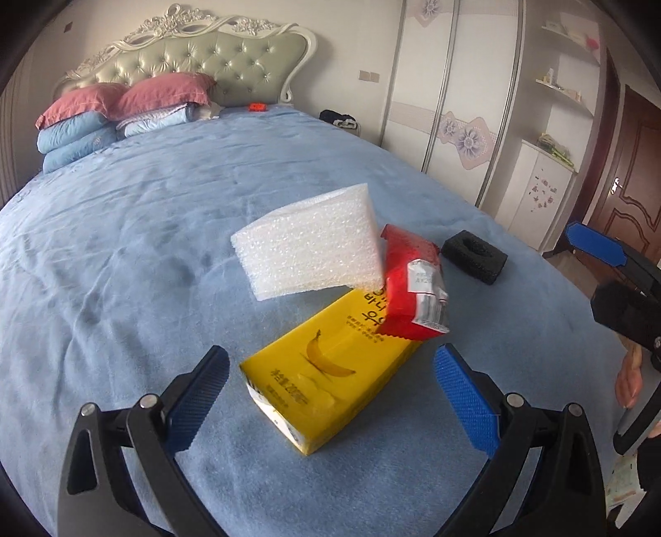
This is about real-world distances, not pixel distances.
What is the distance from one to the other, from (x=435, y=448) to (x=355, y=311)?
93mm

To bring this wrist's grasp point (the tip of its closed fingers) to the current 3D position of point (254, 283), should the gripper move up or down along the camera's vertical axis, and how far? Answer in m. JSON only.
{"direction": "up", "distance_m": 0.031}

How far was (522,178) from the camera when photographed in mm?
1153

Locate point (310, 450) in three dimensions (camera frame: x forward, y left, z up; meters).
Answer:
(0.097, 0.010, -0.080)

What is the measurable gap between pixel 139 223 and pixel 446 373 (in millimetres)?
355

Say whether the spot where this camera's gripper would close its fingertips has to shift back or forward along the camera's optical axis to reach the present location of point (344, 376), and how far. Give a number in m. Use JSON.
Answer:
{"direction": "back", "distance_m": 0.029}

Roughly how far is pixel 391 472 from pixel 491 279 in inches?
7.72

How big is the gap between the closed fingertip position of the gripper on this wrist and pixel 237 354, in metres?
0.063

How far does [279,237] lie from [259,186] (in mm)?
252

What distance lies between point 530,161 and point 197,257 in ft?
5.609

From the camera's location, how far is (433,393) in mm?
136

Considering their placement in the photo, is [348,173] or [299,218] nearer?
[299,218]

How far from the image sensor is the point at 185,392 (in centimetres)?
6.9

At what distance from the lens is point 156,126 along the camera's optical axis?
0.917 metres

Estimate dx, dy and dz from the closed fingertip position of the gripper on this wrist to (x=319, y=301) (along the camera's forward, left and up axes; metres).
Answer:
(0.057, 0.010, 0.017)

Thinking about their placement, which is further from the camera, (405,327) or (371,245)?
(371,245)

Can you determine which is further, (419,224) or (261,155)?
(261,155)

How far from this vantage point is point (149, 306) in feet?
0.536

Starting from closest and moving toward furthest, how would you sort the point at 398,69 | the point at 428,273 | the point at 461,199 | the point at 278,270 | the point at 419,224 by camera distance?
the point at 428,273, the point at 278,270, the point at 419,224, the point at 461,199, the point at 398,69

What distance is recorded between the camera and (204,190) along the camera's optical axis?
0.334 m

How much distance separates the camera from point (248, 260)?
0.149 meters

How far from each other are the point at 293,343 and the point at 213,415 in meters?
0.066

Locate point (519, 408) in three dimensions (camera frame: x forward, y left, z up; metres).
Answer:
(0.056, -0.059, -0.042)

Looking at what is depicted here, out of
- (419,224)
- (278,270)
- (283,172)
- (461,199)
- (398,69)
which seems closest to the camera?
(278,270)

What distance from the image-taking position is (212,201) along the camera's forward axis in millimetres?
306

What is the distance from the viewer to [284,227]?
138 millimetres

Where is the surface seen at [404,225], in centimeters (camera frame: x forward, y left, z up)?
(30.2, -8.9, 6.4)
